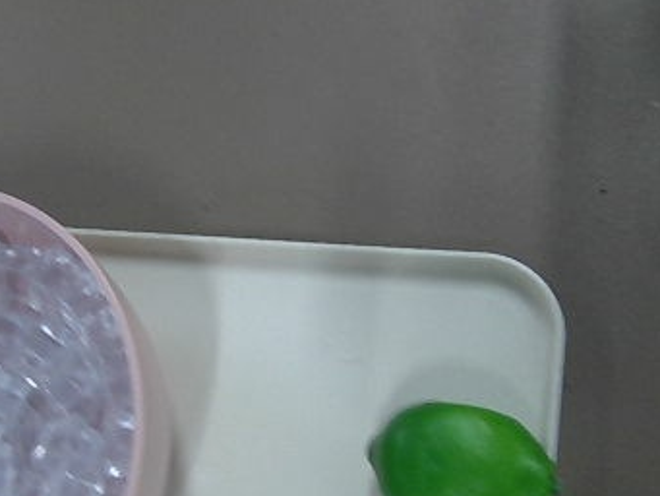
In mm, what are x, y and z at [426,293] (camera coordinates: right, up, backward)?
(43, -20, -397)

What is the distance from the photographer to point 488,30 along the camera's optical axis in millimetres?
425

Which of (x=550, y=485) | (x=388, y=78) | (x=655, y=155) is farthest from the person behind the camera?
(x=388, y=78)

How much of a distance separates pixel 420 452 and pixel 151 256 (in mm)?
176

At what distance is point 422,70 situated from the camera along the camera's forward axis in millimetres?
429

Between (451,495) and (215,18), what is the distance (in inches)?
10.67

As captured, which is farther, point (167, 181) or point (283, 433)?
point (167, 181)

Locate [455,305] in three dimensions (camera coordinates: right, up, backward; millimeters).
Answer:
(55, -25, -392)

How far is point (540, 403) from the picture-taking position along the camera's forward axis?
0.369 meters

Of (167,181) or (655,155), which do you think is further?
(167,181)

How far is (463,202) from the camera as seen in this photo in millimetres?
406

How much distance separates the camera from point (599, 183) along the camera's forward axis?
39.2 cm

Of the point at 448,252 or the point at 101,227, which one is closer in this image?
the point at 448,252

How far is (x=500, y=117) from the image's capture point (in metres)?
0.412

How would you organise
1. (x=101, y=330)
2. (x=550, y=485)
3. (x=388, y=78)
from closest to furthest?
(x=550, y=485), (x=101, y=330), (x=388, y=78)

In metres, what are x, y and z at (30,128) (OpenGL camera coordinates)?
(-0.160, 0.063, -0.480)

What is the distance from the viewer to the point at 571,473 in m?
0.363

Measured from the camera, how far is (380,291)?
1.322 ft

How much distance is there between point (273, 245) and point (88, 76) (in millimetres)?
149

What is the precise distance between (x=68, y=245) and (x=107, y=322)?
0.036 meters

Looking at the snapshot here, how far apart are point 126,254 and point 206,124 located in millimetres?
76

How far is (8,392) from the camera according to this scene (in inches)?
14.73

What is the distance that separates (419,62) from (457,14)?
2.9 cm
